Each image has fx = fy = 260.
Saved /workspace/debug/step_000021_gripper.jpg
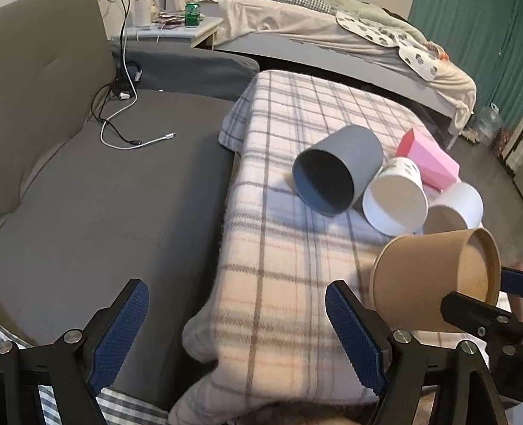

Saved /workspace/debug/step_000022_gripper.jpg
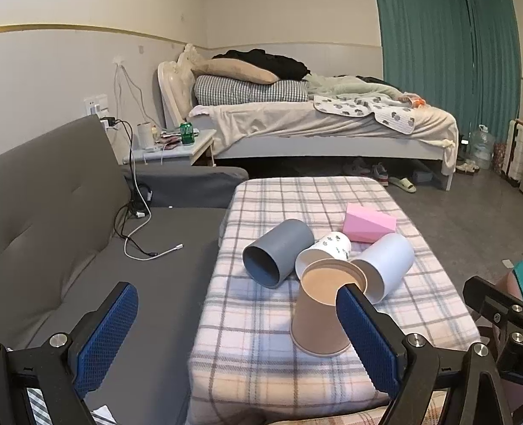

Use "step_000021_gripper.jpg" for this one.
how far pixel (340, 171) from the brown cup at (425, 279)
6.4 inches
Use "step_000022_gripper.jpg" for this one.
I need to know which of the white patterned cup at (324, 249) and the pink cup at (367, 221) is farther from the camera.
The pink cup
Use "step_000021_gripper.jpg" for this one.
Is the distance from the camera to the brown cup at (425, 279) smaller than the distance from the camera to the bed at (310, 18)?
Yes
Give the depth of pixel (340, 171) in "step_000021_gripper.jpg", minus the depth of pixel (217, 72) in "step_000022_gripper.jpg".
-59.9 inches
